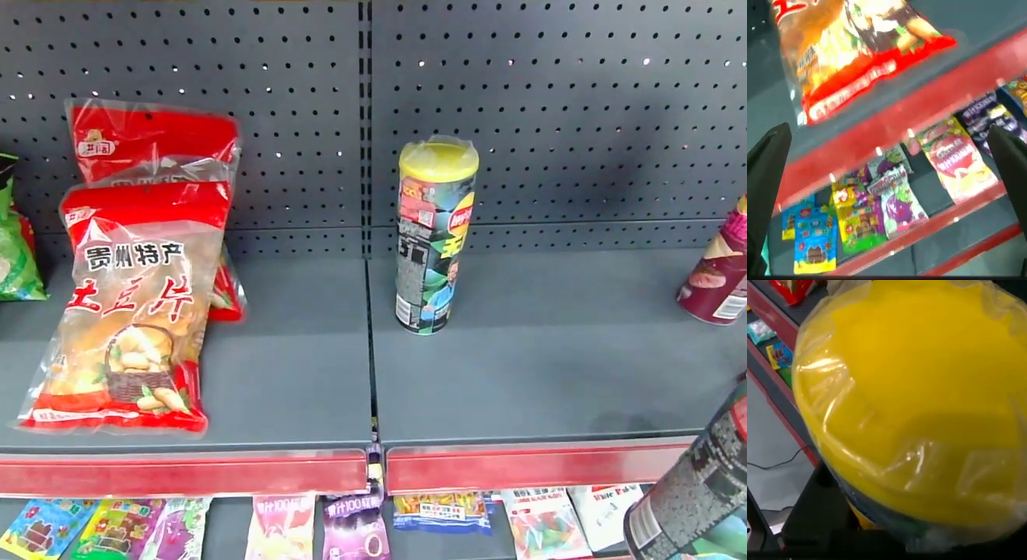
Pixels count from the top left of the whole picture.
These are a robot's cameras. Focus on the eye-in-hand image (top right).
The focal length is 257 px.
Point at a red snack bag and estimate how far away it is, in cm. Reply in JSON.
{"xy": [856, 46], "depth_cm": 25.0}
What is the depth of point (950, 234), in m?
0.921
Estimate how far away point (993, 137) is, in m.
0.125
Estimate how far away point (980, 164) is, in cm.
59.9
